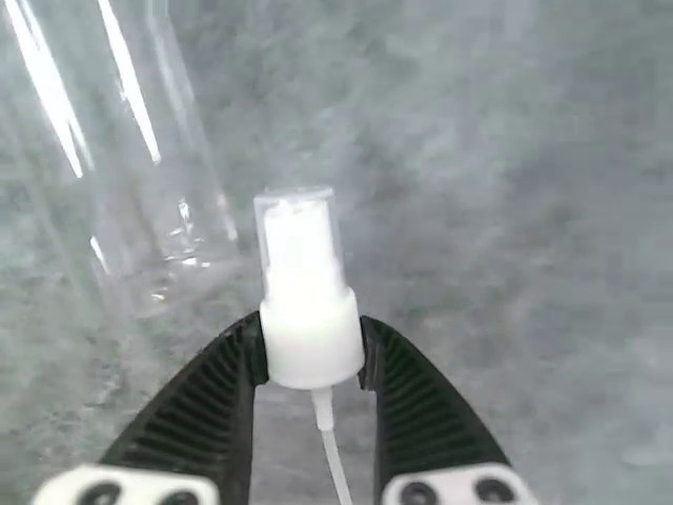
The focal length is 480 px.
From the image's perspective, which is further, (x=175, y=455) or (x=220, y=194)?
(x=220, y=194)

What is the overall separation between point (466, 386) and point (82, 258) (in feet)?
0.456

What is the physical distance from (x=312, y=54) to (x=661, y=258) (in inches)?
5.51

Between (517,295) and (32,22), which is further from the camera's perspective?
(517,295)

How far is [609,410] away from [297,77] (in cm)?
17.5

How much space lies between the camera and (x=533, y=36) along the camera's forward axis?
137mm

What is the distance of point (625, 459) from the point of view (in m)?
0.202

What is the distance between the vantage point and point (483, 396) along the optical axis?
0.181 metres

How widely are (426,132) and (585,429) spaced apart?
0.460 feet

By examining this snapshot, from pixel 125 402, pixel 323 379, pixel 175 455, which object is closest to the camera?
pixel 175 455

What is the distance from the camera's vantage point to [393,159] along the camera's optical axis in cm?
14.5

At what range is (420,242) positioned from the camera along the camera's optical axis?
0.156 metres

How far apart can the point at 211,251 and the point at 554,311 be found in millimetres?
122

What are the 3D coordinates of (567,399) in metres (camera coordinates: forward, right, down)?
(0.186, 0.092, 0.058)

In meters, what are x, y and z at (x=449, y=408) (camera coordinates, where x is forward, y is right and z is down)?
(0.096, 0.024, 0.032)

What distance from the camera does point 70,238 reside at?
0.141m

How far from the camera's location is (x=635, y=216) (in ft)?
0.532

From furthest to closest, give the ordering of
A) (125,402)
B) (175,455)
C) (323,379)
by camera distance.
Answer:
(125,402) → (323,379) → (175,455)

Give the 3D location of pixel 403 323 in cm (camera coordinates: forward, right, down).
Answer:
(16.6, 2.5, 2.5)

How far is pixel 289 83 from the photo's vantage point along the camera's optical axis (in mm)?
134

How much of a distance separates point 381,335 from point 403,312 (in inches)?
1.71

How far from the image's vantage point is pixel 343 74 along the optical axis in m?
0.135

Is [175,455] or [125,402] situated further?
[125,402]
